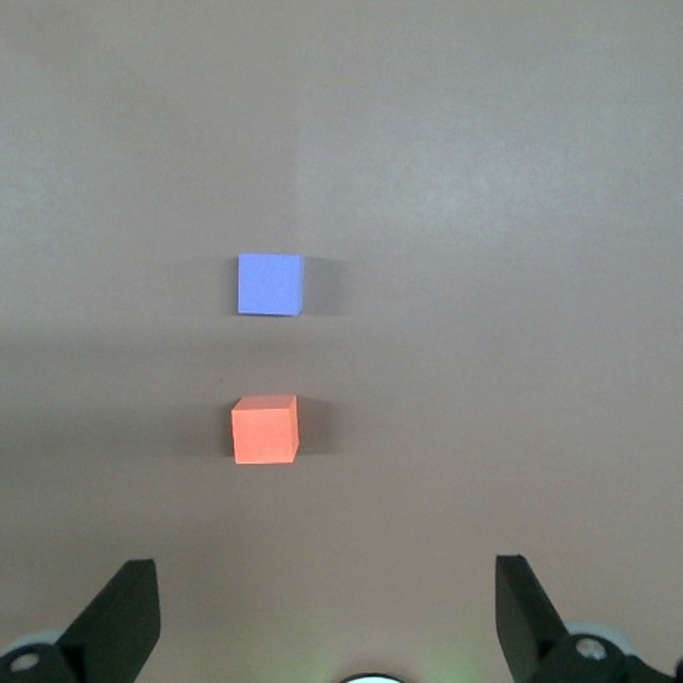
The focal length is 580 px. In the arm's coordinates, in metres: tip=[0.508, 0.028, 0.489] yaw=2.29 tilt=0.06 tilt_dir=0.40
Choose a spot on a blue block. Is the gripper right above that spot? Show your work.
Blue block: at (270, 277)
Spot straight below the gripper: (359, 334)
Error right in the picture ≈ -0.088 m
Error up in the picture ≈ 0.066 m
Picture right, in the arm's axes = (cos(yaw), sin(yaw)) = (cos(2.29), sin(2.29)) = (-0.659, 0.752)
Picture up, in the arm's axes = (-sin(yaw), cos(yaw)) = (-0.752, -0.659)
Move = error right × picture right + error up × picture up = -0.088 × (-0.659, 0.752) + 0.066 × (-0.752, -0.659) = (0.008, -0.110) m
Goal = tip + move = (0.508, 0.028) + (0.008, -0.110) = (0.516, -0.082) m
Distance to move = √(0.008² + (-0.110)²) = 0.110 m
Lined up (within 0.02 m)? 0.110 ≥ 0.02, so no
